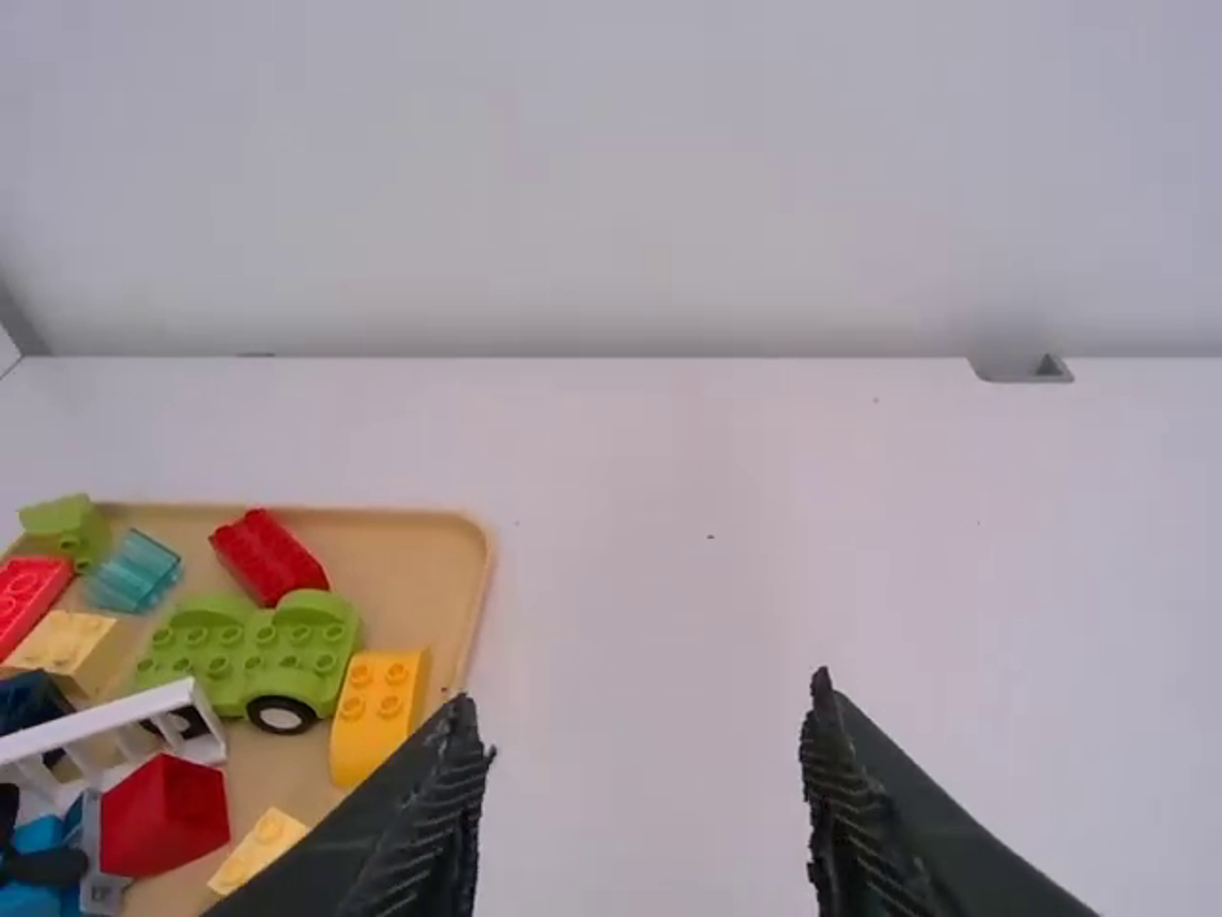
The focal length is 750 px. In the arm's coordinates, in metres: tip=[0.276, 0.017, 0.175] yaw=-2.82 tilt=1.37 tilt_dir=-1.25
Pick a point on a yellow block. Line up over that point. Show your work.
Yellow block: at (380, 715)
Spot straight below the gripper: below the picture
Error right in the picture ≈ -0.108 m
Error up in the picture ≈ 0.129 m
Picture right, in the arm's axes = (cos(yaw), sin(yaw)) = (cos(-2.82), sin(-2.82)) = (-0.949, -0.316)
Picture up, in the arm's axes = (-sin(yaw), cos(yaw)) = (0.316, -0.949)
Move = error right · picture right + error up · picture up = -0.108 · (-0.949, -0.316) + 0.129 · (0.316, -0.949) = (0.143, -0.088) m
Target = tip + move = (0.276, 0.017) + (0.143, -0.088) = (0.419, -0.071) m
Distance to move = √(0.143² + (-0.088)²) = 0.168 m
Already lined up (within 0.02 m)? 0.168 ≥ 0.02, so no
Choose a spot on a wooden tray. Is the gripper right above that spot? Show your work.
Wooden tray: at (436, 572)
Spot straight below the gripper: below the picture
Error right in the picture ≈ -0.106 m
Error up in the picture ≈ 0.225 m
Picture right, in the arm's axes = (cos(yaw), sin(yaw)) = (cos(-2.82), sin(-2.82)) = (-0.949, -0.316)
Picture up, in the arm's axes = (-sin(yaw), cos(yaw)) = (0.316, -0.949)
Move = error right · picture right + error up · picture up = -0.106 · (-0.949, -0.316) + 0.225 · (0.316, -0.949) = (0.172, -0.180) m
Target = tip + move = (0.276, 0.017) + (0.172, -0.180) = (0.448, -0.163) m
Distance to move = √(0.172² + (-0.180)²) = 0.249 m
Lined up (within 0.02 m)? 0.249 ≥ 0.02, so no
